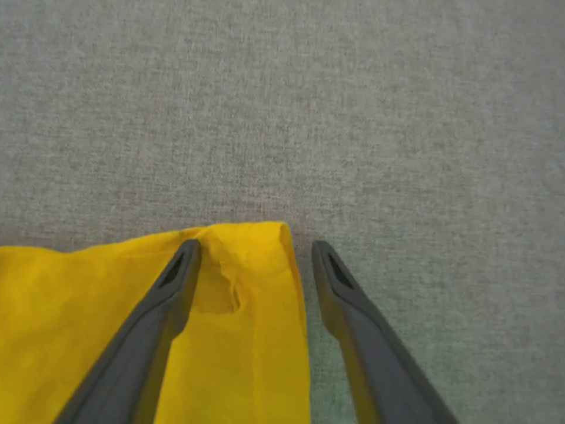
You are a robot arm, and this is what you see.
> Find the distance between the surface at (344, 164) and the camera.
11.9 cm
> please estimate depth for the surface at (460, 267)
11.7 cm
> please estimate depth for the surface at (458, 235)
12.0 cm
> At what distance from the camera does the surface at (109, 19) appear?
12.2 cm
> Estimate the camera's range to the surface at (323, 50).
13.3 cm
